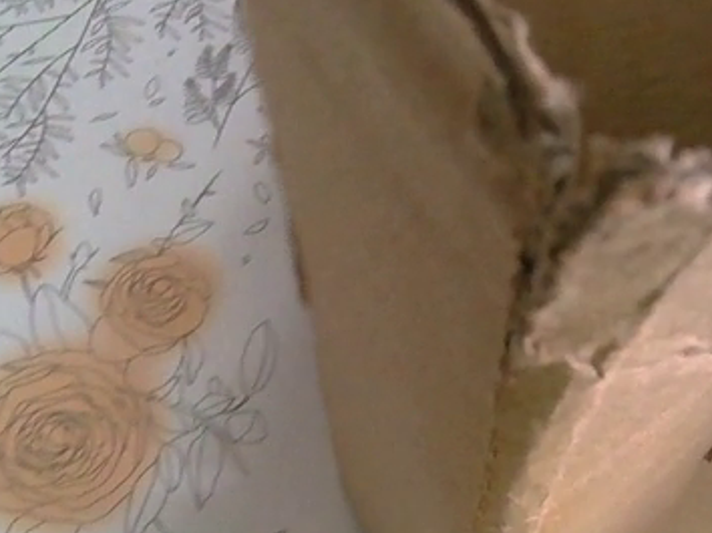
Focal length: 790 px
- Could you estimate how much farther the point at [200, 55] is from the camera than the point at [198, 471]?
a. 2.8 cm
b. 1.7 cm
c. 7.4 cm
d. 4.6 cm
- c. 7.4 cm
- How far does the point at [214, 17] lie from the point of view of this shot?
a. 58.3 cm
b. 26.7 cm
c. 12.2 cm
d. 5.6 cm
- b. 26.7 cm
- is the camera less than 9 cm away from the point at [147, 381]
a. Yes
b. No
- b. No
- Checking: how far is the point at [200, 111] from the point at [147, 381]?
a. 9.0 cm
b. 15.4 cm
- a. 9.0 cm
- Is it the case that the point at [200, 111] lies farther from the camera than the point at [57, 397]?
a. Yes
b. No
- a. Yes
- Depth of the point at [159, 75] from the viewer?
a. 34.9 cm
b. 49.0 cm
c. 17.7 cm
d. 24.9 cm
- d. 24.9 cm
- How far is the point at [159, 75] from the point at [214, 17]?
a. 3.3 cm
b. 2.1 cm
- a. 3.3 cm
